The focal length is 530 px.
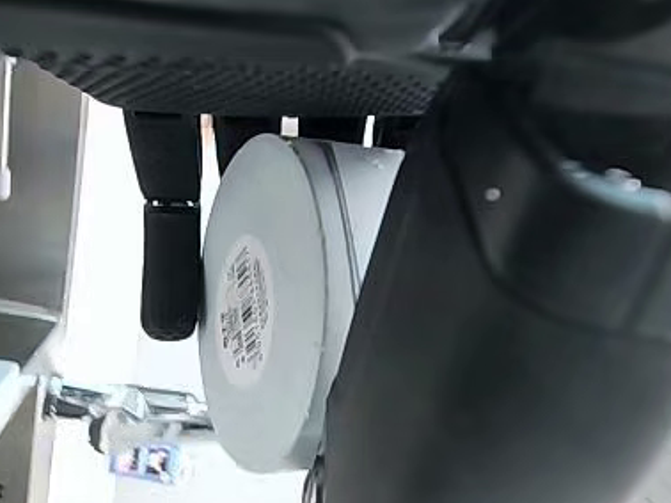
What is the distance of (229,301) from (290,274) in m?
0.03

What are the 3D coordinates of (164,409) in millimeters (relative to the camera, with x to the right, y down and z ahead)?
(-153, 141, 459)

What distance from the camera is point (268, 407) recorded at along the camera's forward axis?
96 millimetres

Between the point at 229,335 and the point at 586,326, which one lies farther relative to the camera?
the point at 229,335

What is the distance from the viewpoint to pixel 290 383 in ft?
0.30

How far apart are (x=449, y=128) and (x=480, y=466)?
0.108 feet

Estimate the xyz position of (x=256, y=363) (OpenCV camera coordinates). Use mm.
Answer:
(-15, 22, 101)

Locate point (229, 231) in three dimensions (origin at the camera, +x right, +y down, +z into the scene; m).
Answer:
(-0.023, -0.005, 0.117)

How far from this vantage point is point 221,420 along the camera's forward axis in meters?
0.12

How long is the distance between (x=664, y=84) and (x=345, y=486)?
5.4 cm

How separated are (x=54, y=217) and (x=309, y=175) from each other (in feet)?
1.29

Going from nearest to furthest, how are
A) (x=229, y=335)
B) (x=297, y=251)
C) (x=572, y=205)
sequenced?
(x=572, y=205), (x=297, y=251), (x=229, y=335)

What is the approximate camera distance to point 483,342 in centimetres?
4.9

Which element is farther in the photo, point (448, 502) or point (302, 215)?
point (302, 215)

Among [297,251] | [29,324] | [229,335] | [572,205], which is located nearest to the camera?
[572,205]

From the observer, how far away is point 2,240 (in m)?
0.40

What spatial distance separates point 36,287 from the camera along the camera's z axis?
1.390 feet

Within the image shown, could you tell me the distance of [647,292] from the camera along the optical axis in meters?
0.04

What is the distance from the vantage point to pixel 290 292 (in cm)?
9.1

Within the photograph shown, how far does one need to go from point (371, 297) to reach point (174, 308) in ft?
0.28

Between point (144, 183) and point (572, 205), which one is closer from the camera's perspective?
point (572, 205)

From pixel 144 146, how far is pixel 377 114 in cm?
5.9

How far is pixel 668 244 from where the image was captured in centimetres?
4.4
